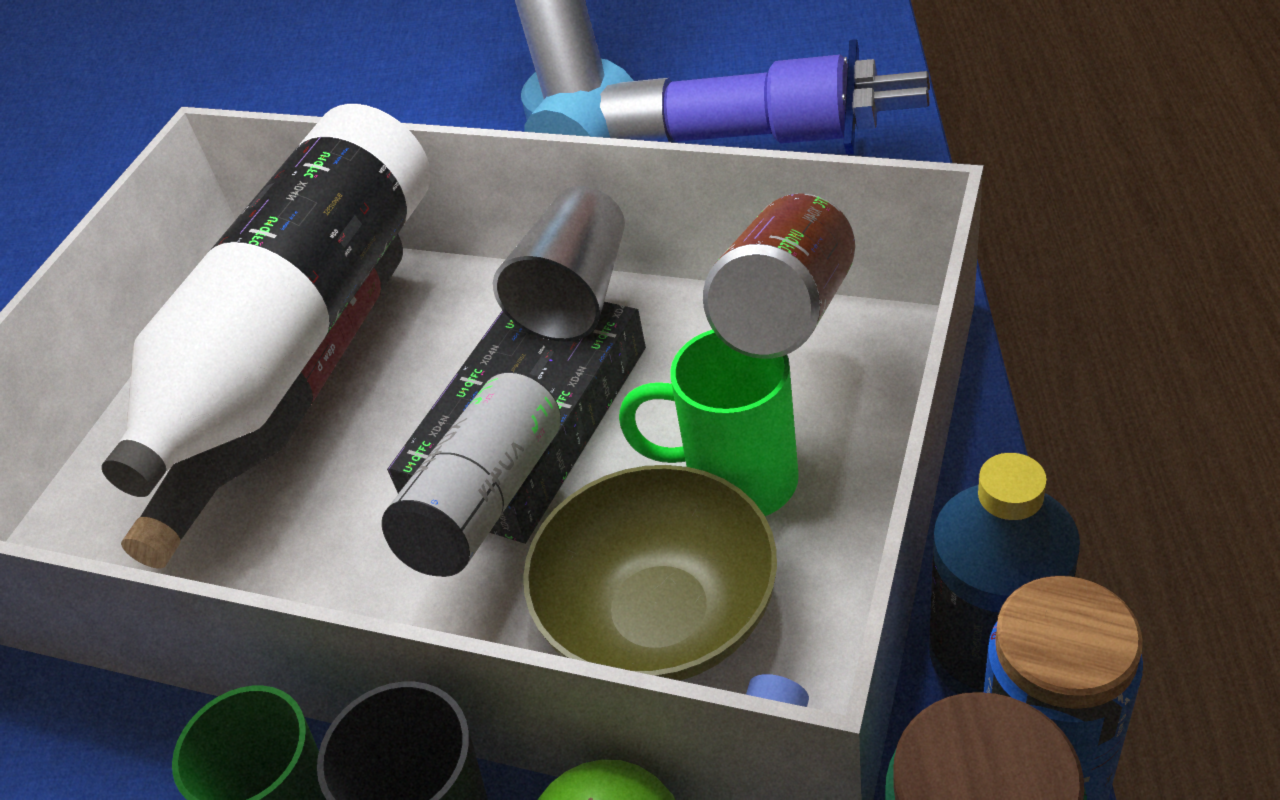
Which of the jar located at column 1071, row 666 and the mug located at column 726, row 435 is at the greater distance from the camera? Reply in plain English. From the camera's viewpoint, the farther of the jar located at column 1071, row 666 and the mug located at column 726, row 435 is the mug.
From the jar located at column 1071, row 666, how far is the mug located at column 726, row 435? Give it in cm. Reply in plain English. Straight-line distance, the jar located at column 1071, row 666 to the mug located at column 726, row 435: 24.7cm.
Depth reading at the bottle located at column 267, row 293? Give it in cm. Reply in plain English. The z-distance from the camera to the bottle located at column 267, row 293 is 76.5cm.
